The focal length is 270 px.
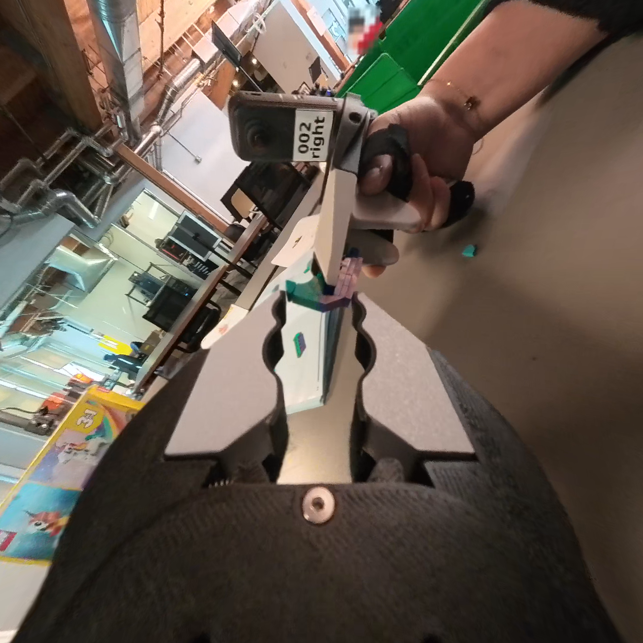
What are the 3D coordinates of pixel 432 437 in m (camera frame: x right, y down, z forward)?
(0.027, 0.028, 0.066)

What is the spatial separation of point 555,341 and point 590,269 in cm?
3.9

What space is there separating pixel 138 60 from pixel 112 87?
0.559m

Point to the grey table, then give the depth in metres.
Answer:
(539, 330), 0.126 metres

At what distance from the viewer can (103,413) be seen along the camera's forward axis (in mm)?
341

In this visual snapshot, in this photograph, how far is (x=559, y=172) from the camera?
16.7 centimetres

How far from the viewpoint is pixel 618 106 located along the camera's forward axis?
16.1 cm

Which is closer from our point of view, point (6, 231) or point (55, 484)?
point (55, 484)

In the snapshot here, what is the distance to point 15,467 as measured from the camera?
3.669m

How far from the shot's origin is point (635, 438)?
8.8 cm

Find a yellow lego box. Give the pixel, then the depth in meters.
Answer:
[69, 470], 0.324 meters

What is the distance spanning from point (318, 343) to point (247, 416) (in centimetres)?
17.5

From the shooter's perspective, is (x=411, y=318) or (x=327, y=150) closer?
(x=411, y=318)

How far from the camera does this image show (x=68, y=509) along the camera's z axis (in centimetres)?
32.4

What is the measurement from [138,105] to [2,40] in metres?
1.270

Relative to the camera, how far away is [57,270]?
4.958m

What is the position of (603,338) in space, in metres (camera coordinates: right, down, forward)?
(0.113, 0.007, 0.108)

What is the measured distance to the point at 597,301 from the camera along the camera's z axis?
0.116 metres

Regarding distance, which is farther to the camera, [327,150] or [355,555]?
[327,150]
